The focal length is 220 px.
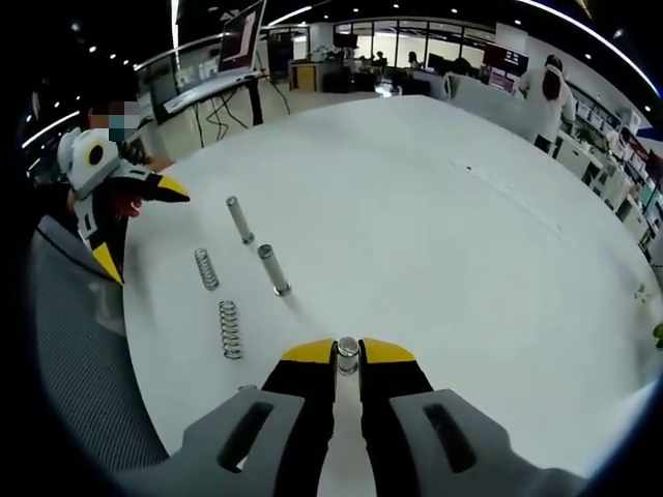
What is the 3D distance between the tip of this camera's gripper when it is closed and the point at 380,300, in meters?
0.072

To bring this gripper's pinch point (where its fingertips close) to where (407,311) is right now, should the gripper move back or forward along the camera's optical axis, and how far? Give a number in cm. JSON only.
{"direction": "forward", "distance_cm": 5.5}

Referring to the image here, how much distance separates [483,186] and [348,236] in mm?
269

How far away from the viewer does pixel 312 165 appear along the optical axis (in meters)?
0.351

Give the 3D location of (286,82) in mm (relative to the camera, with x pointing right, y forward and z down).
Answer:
(-1193, 3793, -3651)

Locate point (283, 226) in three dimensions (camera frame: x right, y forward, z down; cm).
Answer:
(-6.7, 25.3, -2.3)

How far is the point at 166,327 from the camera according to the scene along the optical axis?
0.162m

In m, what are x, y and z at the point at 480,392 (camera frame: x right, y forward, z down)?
(0.116, 0.122, 0.122)

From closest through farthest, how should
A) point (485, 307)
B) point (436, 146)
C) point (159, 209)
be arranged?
point (485, 307), point (159, 209), point (436, 146)

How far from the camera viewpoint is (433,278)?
0.660 ft

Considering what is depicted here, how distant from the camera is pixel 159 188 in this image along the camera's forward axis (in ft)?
0.621

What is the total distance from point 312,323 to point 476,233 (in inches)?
8.77

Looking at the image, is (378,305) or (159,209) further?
(159,209)

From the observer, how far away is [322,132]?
45.5cm

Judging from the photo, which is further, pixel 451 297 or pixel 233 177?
pixel 233 177

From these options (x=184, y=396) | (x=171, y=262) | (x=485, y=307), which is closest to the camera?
(x=184, y=396)

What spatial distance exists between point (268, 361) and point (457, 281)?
0.190 m

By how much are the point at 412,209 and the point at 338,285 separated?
0.144m

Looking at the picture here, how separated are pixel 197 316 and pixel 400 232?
0.773ft

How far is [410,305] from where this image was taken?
183 millimetres

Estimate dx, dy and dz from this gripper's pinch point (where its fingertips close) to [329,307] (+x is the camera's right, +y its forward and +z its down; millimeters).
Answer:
(-13, 60, -9)

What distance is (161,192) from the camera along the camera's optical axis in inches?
7.56

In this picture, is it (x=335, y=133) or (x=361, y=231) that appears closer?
(x=361, y=231)

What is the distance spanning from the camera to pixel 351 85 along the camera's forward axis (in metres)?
3.616

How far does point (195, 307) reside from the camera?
0.181 metres

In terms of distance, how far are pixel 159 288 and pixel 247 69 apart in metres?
0.570

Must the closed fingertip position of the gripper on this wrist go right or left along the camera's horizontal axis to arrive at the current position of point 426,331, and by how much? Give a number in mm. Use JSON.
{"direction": "right", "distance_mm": 69}
